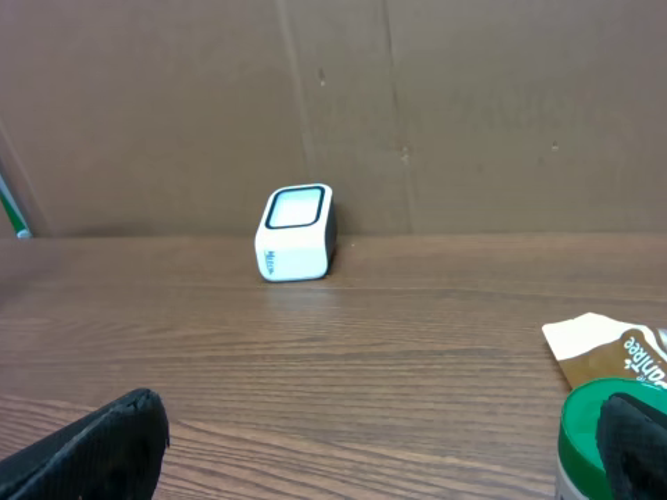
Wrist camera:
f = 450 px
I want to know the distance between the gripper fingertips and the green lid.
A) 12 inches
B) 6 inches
B

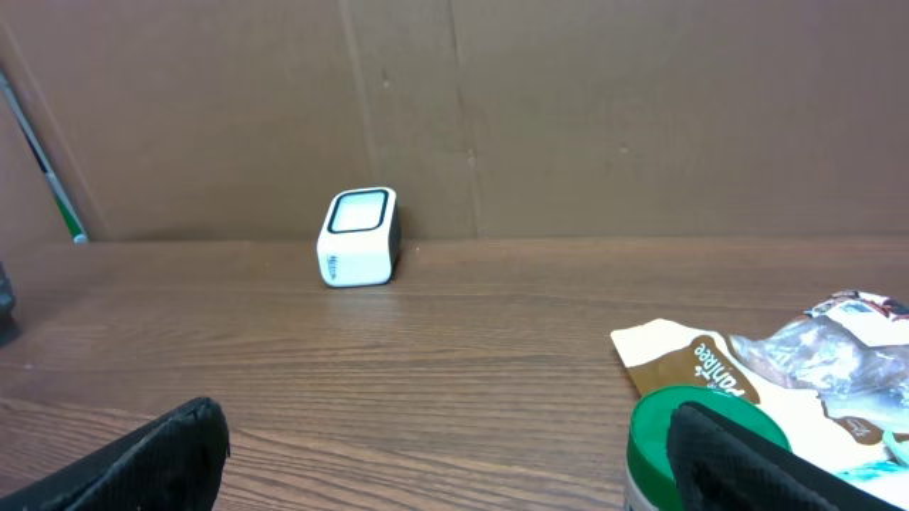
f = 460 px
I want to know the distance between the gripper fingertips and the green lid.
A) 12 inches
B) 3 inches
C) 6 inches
C

